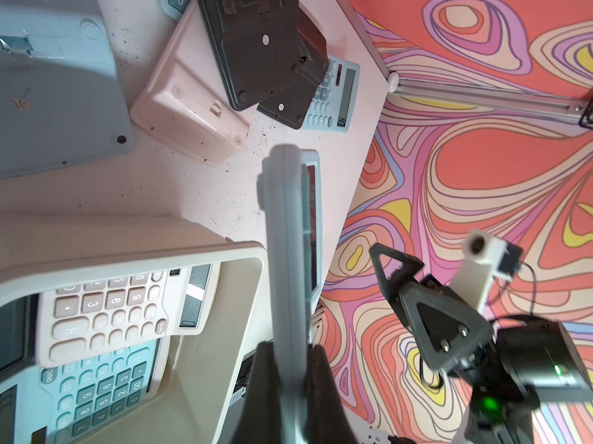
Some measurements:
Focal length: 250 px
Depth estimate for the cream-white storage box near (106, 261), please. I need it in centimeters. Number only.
16.0
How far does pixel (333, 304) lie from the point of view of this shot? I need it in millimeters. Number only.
875
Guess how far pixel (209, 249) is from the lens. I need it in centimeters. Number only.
22.0
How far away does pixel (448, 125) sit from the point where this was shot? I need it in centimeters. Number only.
66.6
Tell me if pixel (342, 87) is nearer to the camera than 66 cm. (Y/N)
Y
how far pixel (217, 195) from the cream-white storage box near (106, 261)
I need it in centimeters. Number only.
22.5
